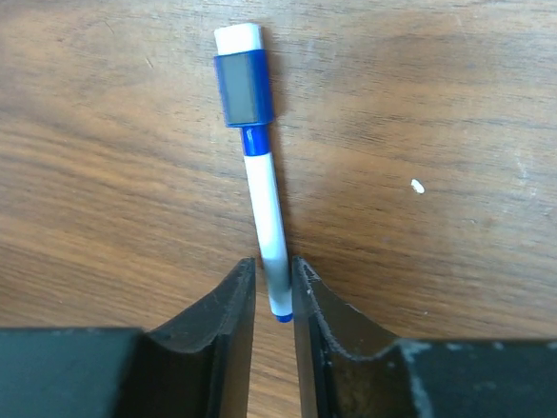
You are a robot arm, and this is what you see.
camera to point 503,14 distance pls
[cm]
Depth: 10.1cm.

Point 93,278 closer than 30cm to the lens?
yes

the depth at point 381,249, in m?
Maybe 0.137m.

